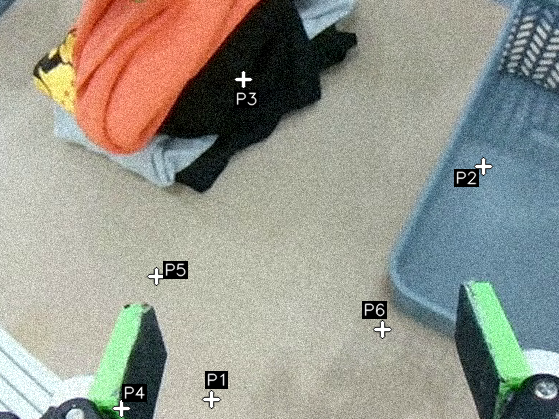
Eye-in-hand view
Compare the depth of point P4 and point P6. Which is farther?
point P6

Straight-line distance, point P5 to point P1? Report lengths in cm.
12.6 cm

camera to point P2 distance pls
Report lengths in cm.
48.7 cm

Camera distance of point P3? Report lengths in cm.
46.9 cm

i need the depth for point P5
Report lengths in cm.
49.4 cm

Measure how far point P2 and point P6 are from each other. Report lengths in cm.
18.6 cm

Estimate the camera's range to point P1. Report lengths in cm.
45.3 cm

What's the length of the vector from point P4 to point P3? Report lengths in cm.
39.8 cm

